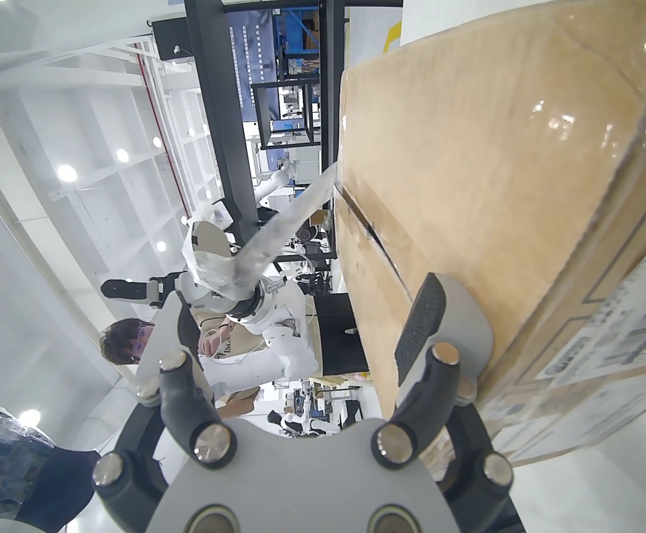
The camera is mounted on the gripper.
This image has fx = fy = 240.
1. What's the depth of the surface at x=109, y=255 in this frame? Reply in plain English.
Somewhere near 388.9 centimetres.
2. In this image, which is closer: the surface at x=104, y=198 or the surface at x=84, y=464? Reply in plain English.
The surface at x=84, y=464 is closer.
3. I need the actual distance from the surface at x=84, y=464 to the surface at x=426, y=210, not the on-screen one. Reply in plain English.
Close to 66.5 centimetres.
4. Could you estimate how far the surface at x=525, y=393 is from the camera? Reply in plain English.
Its depth is about 9.5 centimetres.
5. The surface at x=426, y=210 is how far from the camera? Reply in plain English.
Somewhere near 12.3 centimetres.
